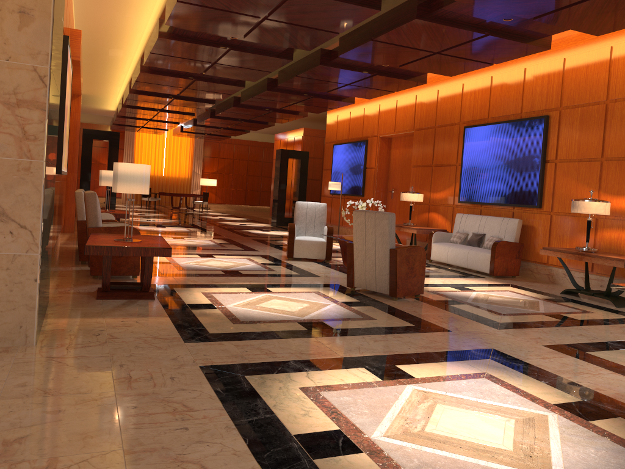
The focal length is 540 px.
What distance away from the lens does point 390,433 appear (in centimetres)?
256

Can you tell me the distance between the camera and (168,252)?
15.9 feet

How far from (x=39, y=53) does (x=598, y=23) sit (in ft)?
19.2

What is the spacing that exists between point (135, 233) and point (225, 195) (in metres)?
22.7

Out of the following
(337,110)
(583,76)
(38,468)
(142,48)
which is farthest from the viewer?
(337,110)

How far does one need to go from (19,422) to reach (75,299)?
2654mm

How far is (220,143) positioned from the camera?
2836cm

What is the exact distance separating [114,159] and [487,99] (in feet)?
34.7

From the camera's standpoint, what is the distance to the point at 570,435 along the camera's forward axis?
2676 millimetres

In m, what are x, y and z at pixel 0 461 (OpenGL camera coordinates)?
(-1.19, -0.95, -2.07)

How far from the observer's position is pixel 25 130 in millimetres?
3408

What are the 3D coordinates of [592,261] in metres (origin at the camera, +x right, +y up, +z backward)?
(3.41, -0.59, -6.59)

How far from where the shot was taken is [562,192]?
8.14 m

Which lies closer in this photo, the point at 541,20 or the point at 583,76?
the point at 541,20

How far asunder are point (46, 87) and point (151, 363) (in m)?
1.86

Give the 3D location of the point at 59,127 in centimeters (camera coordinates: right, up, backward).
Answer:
(-266, 89, -569)

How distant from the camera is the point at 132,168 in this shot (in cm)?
497

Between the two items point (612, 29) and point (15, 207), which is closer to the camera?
point (15, 207)

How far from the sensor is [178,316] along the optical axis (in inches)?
180

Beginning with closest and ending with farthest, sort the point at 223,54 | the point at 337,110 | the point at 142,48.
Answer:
the point at 223,54
the point at 142,48
the point at 337,110

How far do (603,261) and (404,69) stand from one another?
4683mm

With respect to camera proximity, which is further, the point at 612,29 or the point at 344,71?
the point at 344,71

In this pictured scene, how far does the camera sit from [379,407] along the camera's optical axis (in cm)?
287
